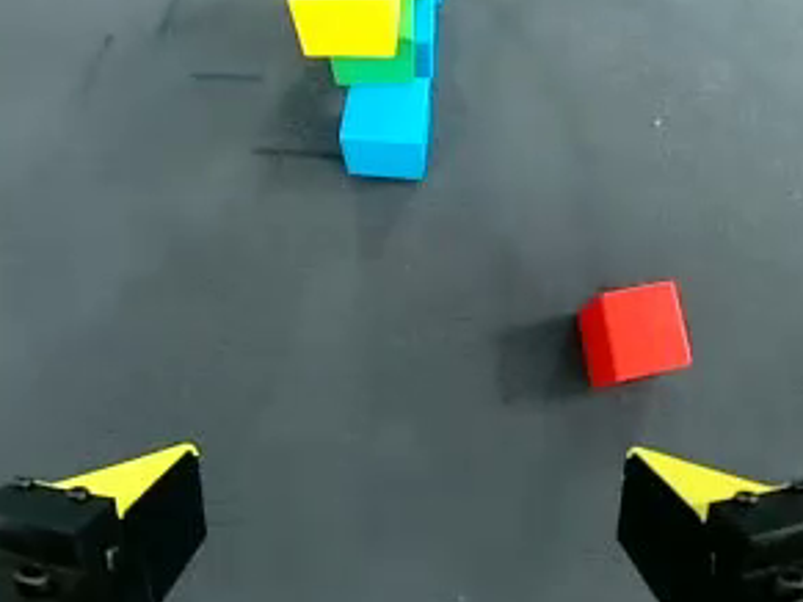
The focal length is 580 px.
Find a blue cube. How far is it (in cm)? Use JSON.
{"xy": [387, 122], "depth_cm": 20.8}
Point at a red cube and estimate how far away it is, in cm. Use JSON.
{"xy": [633, 327], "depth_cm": 18.6}
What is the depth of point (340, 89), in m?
0.249
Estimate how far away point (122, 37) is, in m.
0.263
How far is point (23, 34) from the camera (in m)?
0.268
